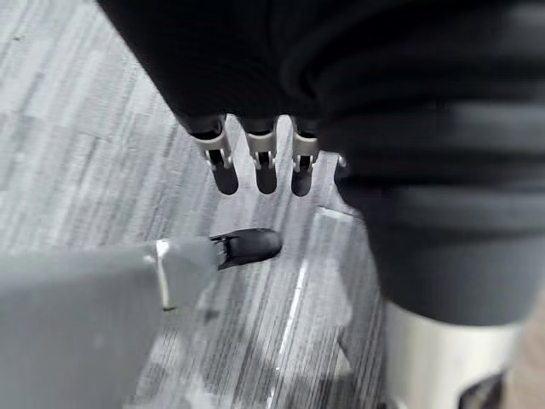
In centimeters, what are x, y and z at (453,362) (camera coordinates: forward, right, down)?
(6.5, 4.4, 3.8)

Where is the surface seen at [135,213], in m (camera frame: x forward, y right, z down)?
(0.594, -0.331, 0.002)

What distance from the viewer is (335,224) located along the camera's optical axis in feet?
1.939

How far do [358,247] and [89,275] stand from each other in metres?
0.540

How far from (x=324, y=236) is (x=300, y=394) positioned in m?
0.332

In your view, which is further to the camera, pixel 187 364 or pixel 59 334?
pixel 187 364

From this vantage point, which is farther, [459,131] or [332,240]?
[332,240]

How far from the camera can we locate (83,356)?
10.7 centimetres

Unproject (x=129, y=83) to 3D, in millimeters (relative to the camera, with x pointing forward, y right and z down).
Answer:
(637, -372, -319)

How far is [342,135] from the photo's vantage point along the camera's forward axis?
0.063 meters

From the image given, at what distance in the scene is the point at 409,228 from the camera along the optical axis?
0.200 feet

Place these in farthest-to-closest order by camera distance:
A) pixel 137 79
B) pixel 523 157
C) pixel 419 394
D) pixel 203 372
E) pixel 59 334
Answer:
pixel 137 79
pixel 203 372
pixel 59 334
pixel 419 394
pixel 523 157

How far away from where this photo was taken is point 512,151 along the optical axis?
0.049 meters

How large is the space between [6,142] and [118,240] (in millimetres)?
370

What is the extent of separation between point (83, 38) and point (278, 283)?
783 mm

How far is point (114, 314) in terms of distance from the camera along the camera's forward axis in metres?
0.127

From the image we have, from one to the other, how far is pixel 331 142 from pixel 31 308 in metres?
0.110

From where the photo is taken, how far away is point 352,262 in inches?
22.75

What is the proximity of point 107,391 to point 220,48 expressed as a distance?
0.153 meters

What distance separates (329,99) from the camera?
62mm

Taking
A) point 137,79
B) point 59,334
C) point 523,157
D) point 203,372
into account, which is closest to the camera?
point 523,157

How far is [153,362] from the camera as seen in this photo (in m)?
0.548

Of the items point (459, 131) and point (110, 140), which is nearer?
point (459, 131)
